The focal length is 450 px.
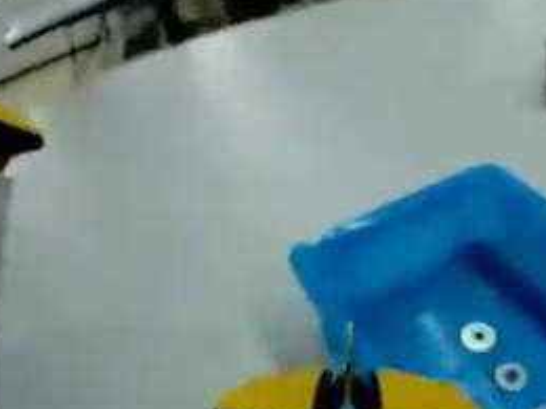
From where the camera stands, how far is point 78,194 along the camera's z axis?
1.271 feet

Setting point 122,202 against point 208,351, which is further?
point 122,202

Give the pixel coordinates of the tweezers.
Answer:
(347, 351)

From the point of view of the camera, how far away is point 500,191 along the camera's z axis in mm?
212

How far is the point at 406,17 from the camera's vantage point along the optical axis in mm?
627

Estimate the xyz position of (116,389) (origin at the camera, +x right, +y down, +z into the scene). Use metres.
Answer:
(-0.088, 0.102, 0.220)

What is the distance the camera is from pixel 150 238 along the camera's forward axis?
1.043ft

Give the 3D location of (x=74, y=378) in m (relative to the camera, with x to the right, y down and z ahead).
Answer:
(-0.118, 0.103, 0.227)

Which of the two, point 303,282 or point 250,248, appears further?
point 250,248

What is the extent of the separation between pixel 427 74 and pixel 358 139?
0.153m

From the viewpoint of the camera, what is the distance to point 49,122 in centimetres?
55.3

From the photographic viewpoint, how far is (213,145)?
16.03 inches

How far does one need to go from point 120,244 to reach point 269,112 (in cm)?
20.6

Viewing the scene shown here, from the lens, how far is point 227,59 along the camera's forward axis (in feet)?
1.975

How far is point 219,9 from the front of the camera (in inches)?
102.77

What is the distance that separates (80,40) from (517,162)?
3.917m

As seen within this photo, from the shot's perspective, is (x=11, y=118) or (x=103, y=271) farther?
(x=103, y=271)

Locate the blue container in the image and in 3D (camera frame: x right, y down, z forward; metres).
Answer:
(402, 246), at (0.066, 0.023, 0.223)
